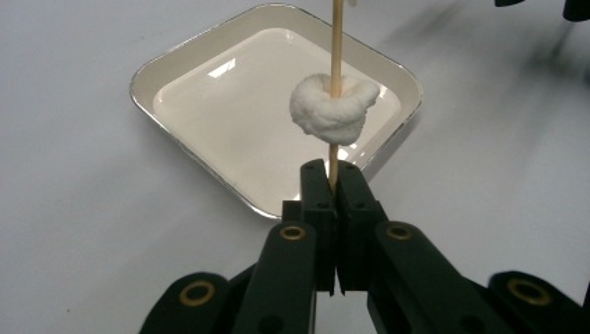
How much extra depth does the shallow white tray near [188, 59] have over the marshmallow near [334, 107]? Reply in plain English.
The distance from the camera to the shallow white tray near [188, 59] exceeds that to the marshmallow near [334, 107] by 14.9 centimetres.

I need the actual distance from the shallow white tray near [188, 59] to the marshmallow near [334, 107], not the on-screen one. Reply in plain English.
In the real scene, the shallow white tray near [188, 59] and the marshmallow near [334, 107] are separated by 18.3 centimetres, point to point.

What's the camera's distance to pixel [80, 157]? Reply in plain English.
The depth of pixel [80, 157] is 17.4 centimetres.

How much distance separates the camera from pixel [533, 92]? Reply in plain English.
In this image, the depth of pixel [533, 92] is roughly 24.1 centimetres.

how far away is pixel [157, 267] from the camera in this shot
Reply in plain English.
The camera depth at pixel [157, 267] is 14.6 centimetres.

